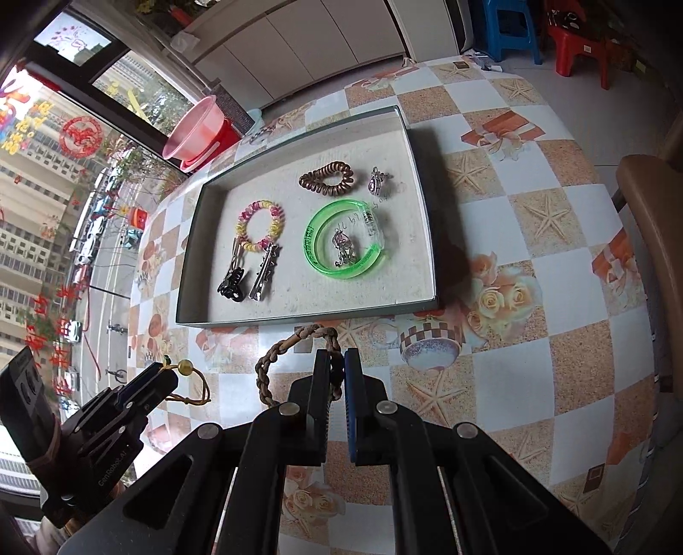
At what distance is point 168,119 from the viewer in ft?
3.591

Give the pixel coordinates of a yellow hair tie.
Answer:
[190, 384]

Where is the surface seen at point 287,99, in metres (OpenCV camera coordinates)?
(-0.304, -1.258, 1.361)

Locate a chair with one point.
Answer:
(653, 239)

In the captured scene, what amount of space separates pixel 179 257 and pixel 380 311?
1.159 feet

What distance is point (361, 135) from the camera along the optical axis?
0.856 ft

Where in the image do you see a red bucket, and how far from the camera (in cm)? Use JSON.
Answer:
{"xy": [199, 130], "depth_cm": 86.7}

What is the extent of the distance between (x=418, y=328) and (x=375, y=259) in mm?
69

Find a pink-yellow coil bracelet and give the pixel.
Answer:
[261,226]

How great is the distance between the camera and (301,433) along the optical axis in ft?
0.227

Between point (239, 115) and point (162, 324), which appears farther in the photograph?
point (239, 115)

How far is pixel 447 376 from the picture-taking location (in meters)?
0.179

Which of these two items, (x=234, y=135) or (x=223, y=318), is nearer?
(x=223, y=318)

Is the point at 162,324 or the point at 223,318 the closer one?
the point at 223,318

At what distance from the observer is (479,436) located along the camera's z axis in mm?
57

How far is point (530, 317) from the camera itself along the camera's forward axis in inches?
6.28

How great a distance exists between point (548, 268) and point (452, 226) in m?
0.092

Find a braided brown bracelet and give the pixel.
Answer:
(278, 363)

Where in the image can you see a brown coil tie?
(327, 178)

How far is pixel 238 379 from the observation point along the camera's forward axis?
261 mm

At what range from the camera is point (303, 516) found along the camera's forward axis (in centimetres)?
18.9

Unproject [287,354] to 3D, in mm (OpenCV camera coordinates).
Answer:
(-44, 60, 242)

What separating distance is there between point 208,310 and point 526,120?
0.450 m
